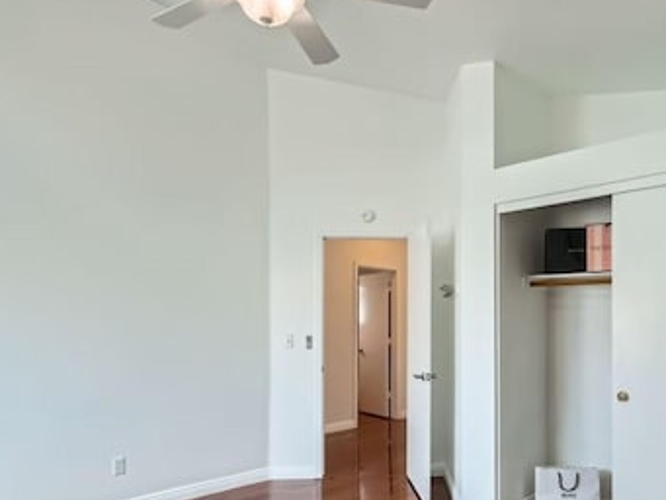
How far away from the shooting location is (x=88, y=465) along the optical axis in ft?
11.1

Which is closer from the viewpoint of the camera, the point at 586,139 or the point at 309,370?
the point at 586,139

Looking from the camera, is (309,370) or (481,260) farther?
(309,370)

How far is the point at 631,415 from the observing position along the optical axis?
2.41 m

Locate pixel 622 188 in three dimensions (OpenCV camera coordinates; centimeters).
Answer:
(145, -31, 252)

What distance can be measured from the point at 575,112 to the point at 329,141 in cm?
183

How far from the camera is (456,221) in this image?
11.7 feet

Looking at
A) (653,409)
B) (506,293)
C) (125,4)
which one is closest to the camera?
(653,409)

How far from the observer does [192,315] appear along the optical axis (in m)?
3.89

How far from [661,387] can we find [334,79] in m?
3.14

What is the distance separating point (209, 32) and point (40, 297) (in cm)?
195

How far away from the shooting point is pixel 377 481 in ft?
12.9

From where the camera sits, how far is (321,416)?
4.09m

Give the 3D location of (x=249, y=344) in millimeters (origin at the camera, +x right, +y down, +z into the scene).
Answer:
(-613, 743, 4122)

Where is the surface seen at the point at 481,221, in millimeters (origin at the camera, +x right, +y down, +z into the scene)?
(915, -164, 3156)

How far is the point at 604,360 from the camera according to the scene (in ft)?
10.1

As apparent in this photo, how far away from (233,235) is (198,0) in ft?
6.50

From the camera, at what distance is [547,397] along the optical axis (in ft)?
10.9

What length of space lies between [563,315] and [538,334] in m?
0.23

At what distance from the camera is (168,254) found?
3834 mm

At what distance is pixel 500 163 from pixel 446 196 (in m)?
0.90

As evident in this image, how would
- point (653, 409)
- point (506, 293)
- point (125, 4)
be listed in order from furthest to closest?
point (125, 4), point (506, 293), point (653, 409)

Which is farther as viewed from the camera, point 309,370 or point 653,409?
point 309,370
